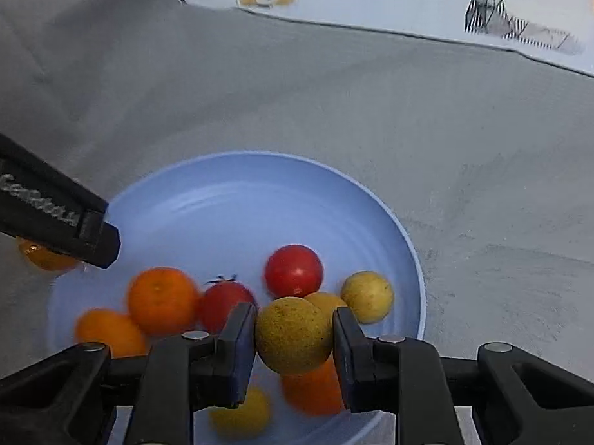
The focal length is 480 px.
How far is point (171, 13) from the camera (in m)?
0.44
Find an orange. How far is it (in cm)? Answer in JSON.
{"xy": [162, 295], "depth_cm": 23.1}
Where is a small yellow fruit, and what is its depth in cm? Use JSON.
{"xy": [247, 420], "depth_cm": 19.8}
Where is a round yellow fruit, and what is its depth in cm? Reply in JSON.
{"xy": [294, 330], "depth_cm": 12.7}
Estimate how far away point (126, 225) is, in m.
0.28
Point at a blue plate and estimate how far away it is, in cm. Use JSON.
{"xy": [211, 217], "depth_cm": 28.9}
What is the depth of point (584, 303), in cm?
23.6
